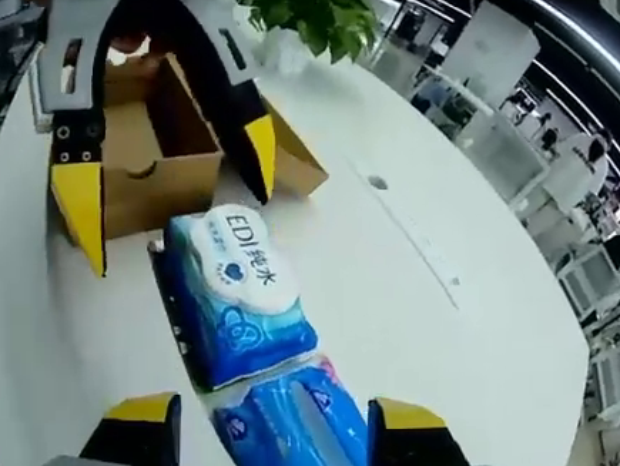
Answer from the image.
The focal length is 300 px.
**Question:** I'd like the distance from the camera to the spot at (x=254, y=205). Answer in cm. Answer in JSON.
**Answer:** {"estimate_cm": 36.4}

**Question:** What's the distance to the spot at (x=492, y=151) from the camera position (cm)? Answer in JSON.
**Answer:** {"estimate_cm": 154.3}

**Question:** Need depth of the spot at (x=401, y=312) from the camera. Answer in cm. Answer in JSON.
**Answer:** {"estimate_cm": 35.0}

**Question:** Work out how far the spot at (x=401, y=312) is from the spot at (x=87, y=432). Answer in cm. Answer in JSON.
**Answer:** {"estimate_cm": 35.1}

